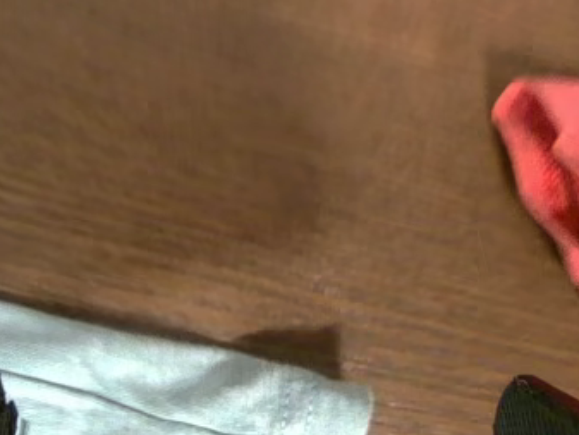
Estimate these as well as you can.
The difference in camera distance, the surface at (469, 365) minus the surface at (105, 97), is two centimetres.
Seen from the camera, the surface at (241, 353) lies at a depth of fourteen centimetres.
The distance between the camera and the surface at (315, 196) comes out to fifteen centimetres.
The distance between the lens and the surface at (449, 306) is sixteen centimetres.
